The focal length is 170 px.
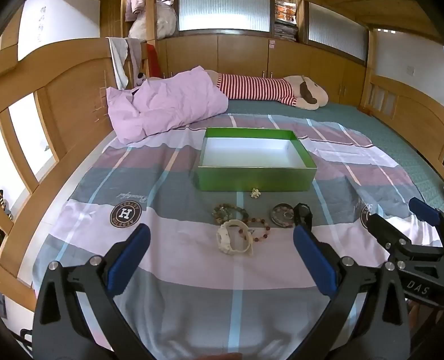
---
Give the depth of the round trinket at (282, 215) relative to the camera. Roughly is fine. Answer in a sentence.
The distance from the camera to the round trinket at (282, 215) is 35 cm.

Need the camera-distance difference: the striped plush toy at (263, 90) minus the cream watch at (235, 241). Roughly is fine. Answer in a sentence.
The extra depth of the striped plush toy at (263, 90) over the cream watch at (235, 241) is 69 cm.

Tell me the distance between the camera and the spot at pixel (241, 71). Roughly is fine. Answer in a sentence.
Along the camera's viewing axis, the spot at pixel (241, 71) is 112 cm out.

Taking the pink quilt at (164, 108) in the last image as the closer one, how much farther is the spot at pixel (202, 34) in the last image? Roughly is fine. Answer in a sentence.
The depth of the spot at pixel (202, 34) in the last image minus the depth of the pink quilt at (164, 108) in the last image comes out to 31 cm.

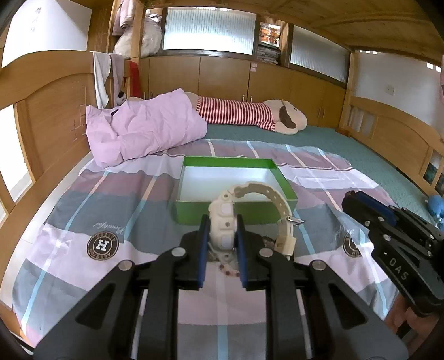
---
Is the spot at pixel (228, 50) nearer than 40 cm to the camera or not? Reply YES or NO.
NO

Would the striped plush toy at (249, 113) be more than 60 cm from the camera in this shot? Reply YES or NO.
YES

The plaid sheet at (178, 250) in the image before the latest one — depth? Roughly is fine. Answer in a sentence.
From where the picture was taken, the plaid sheet at (178, 250) in the image before the latest one is about 29 cm away.

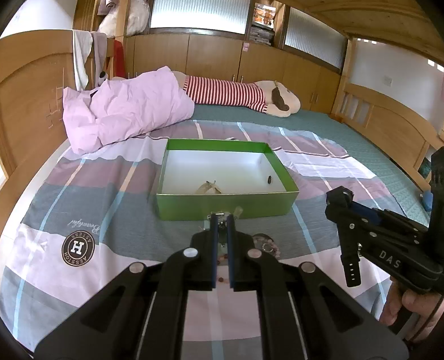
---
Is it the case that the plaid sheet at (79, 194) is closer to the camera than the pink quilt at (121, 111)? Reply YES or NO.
YES

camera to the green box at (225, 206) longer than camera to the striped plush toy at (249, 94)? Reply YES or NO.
NO

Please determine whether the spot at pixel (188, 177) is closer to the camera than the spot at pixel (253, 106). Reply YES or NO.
YES

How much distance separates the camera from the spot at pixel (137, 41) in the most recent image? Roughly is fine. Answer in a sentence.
Relative to the camera, the spot at pixel (137, 41) in the most recent image sits at a depth of 79 cm.

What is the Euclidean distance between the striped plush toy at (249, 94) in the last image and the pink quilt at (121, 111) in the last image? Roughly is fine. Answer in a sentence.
The striped plush toy at (249, 94) in the last image and the pink quilt at (121, 111) in the last image sit about 77 cm from each other.

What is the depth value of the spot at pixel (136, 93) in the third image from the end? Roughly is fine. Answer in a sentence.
The spot at pixel (136, 93) in the third image from the end sits 63 cm from the camera.

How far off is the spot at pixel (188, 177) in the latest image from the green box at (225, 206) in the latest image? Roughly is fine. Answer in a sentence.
Taking depth into account, the green box at (225, 206) in the latest image and the spot at pixel (188, 177) in the latest image are 15 cm apart.

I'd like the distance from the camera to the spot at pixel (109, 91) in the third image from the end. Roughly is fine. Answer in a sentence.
From the lens, the spot at pixel (109, 91) in the third image from the end is about 54 cm away.

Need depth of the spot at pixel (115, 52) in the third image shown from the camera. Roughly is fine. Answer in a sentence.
The spot at pixel (115, 52) in the third image shown sits 69 cm from the camera.

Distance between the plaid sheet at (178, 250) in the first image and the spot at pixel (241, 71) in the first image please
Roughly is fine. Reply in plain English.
Straight-line distance, the plaid sheet at (178, 250) in the first image to the spot at pixel (241, 71) in the first image: 128 cm.

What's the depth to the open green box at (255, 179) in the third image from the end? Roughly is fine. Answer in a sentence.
From where the picture was taken, the open green box at (255, 179) in the third image from the end is about 38 cm away.

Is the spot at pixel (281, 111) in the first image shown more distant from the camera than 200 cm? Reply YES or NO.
NO

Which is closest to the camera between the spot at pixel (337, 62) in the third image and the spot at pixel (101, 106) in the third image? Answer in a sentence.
Between the spot at pixel (101, 106) in the third image and the spot at pixel (337, 62) in the third image, the nearer to the camera turns out to be the spot at pixel (101, 106) in the third image.

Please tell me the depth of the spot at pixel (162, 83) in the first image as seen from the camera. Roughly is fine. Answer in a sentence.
Measured from the camera, the spot at pixel (162, 83) in the first image is 66 cm away.

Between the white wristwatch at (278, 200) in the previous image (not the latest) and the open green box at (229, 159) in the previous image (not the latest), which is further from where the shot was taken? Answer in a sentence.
Of the two, the open green box at (229, 159) in the previous image (not the latest) and the white wristwatch at (278, 200) in the previous image (not the latest), the farther is the open green box.

